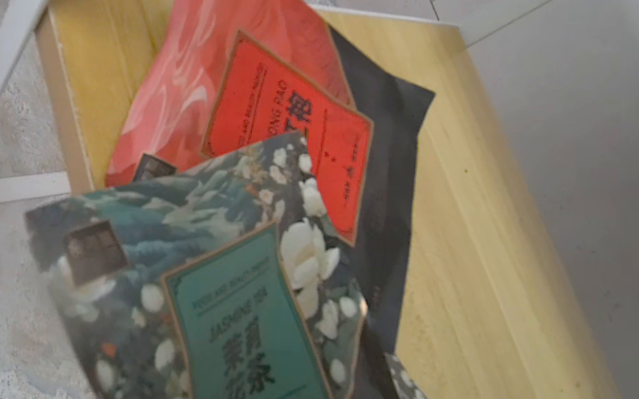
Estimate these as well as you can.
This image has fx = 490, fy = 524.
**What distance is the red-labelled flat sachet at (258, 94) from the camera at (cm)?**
About 12.7 centimeters from the camera.

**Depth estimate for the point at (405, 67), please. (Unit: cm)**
Estimated at 21.2 centimeters.

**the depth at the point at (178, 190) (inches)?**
4.0 inches, roughly.

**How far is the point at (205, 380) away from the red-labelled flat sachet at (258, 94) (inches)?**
Close to 2.6 inches.

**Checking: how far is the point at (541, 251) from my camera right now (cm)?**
Roughly 23.8 centimeters from the viewpoint.

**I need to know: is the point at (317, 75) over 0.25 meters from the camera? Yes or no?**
No

